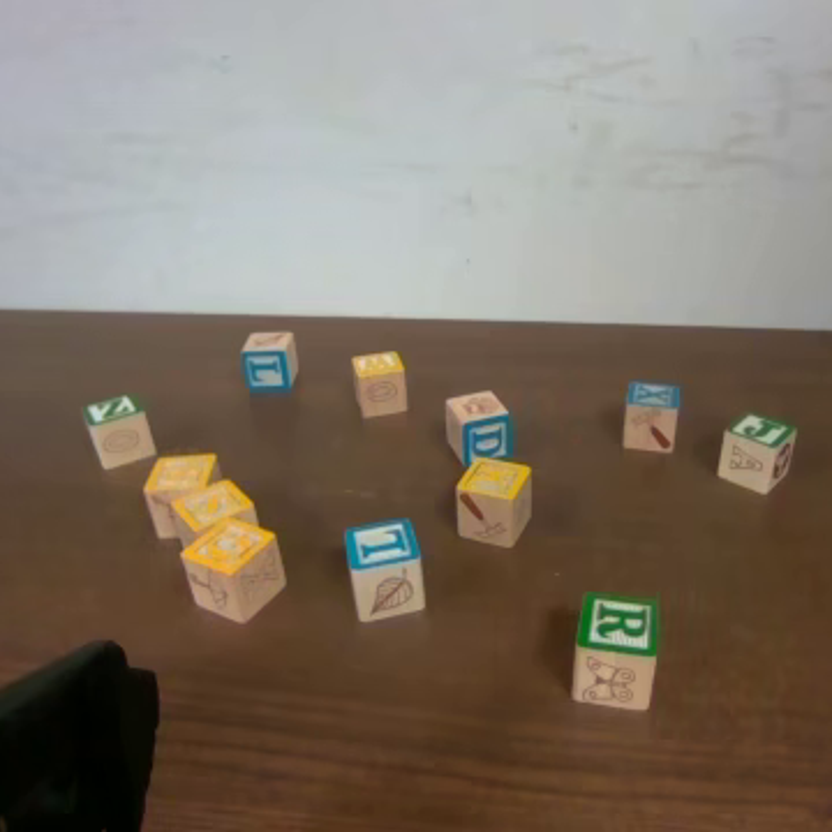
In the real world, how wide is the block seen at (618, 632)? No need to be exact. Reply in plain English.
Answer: The breadth of the block seen at (618, 632) is about 29 millimetres.
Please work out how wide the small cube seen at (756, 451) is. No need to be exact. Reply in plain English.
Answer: Width-wise, the small cube seen at (756, 451) comes in at 36 millimetres.
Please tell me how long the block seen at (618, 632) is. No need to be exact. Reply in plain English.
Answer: Taking its longest dimension, the block seen at (618, 632) measures about 41 millimetres.
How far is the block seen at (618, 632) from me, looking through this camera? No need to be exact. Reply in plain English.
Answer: The estimated depth of the block seen at (618, 632) from the camera is 287 millimetres.
